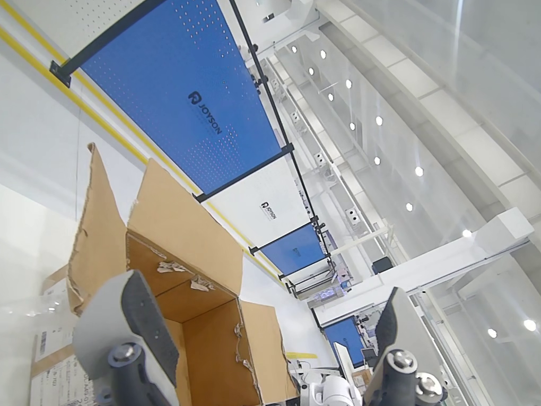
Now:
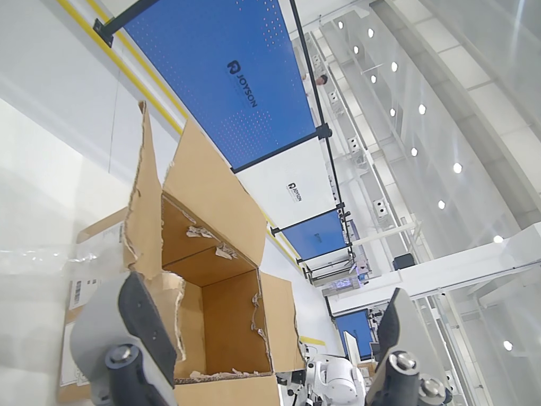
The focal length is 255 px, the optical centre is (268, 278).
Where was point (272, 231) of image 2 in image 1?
[251, 250]
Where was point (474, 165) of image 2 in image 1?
[434, 167]
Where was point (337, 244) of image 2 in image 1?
[316, 256]
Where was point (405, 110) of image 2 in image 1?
[363, 123]
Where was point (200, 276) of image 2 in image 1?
[178, 311]
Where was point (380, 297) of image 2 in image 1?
[364, 302]
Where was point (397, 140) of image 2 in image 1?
[360, 151]
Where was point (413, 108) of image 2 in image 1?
[371, 120]
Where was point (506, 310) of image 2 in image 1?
[485, 300]
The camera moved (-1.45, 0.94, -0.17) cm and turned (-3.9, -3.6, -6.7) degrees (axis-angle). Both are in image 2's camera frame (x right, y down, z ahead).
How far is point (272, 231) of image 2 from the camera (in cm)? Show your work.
Same point in image 1: (251, 250)
Lens distortion: small
With the camera's turn undone = (251, 250) rotated by (3.9, 3.6, 6.7) degrees = (271, 231)
Shift in x = 271 - 272 = -1 px, too small to triangulate
Depth by eye ≈ 379.0 cm
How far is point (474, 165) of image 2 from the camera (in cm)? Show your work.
Same point in image 1: (434, 167)
Lens distortion: too large to triangulate
Depth by eye ≈ 624.9 cm
